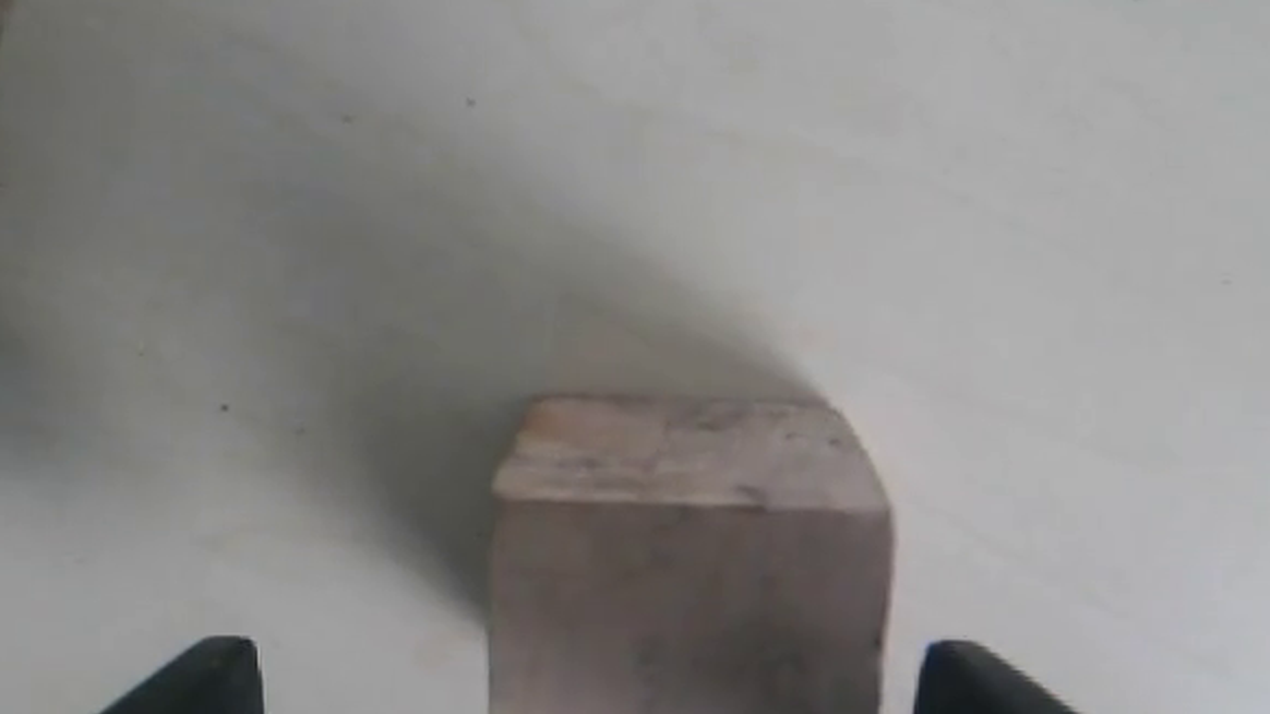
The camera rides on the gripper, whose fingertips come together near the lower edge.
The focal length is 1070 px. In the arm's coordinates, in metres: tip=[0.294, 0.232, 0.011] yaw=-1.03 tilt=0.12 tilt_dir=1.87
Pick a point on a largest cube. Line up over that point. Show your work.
Largest cube: at (692, 549)
Where the gripper would land: (581, 704)
Gap right in the image ≈ 0.011 m
Gap up in the image ≈ 0.025 m
Image right, in the arm's axes = (cos(yaw), sin(yaw)) = (cos(-1.03), sin(-1.03)) = (0.515, -0.857)
Image up, in the arm's axes = (-sin(yaw), cos(yaw)) = (0.857, 0.515)
Move = gap right × image right + gap up × image up = 0.011 × (0.515, -0.857) + 0.025 × (0.857, 0.515) = (0.027, 0.003) m
Target = tip + move = (0.294, 0.232) + (0.027, 0.003) = (0.321, 0.235) m
Length of the move = √(0.027² + 0.003²) = 0.027 m
Lined up to begin with (within 0.02 m)? 0.027 ≥ 0.02, so no
